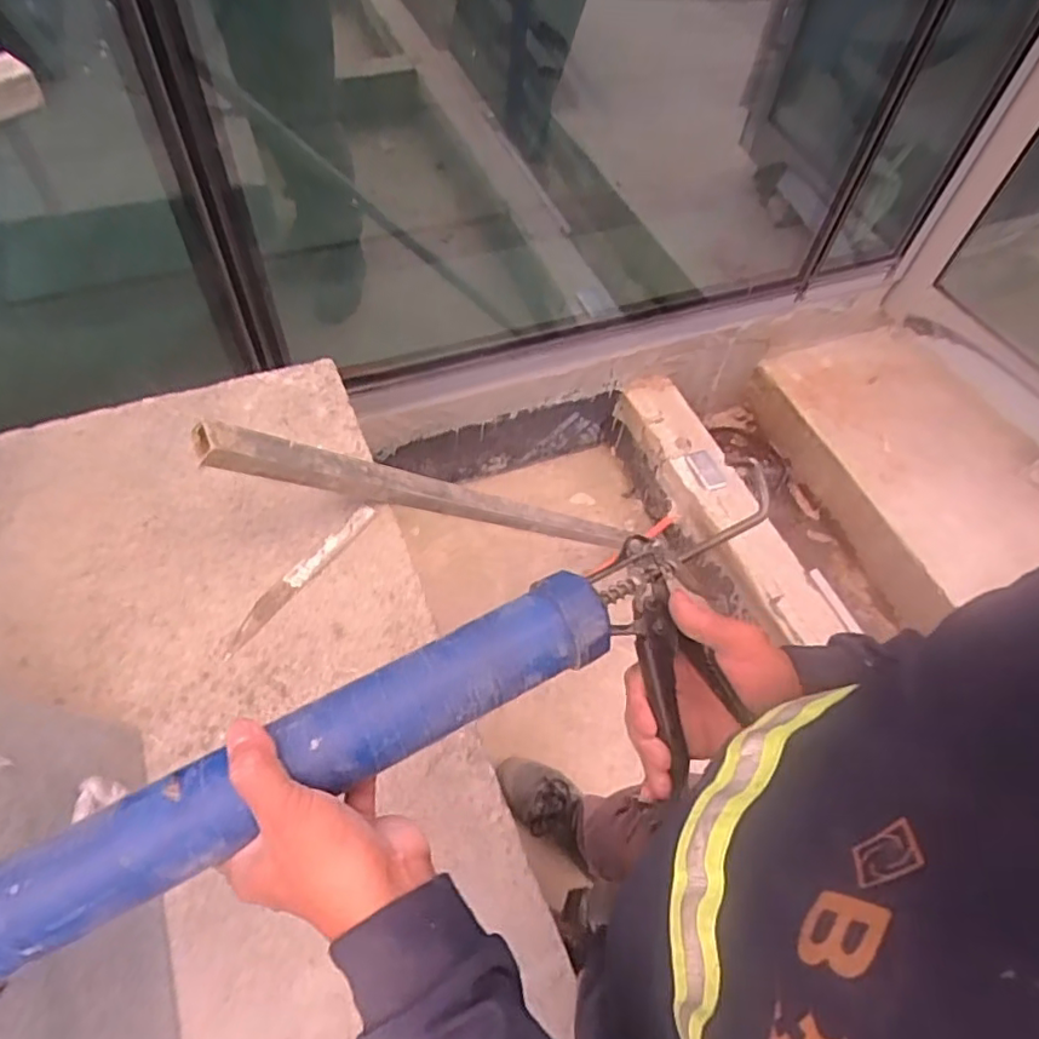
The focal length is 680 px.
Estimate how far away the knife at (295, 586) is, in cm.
77.0
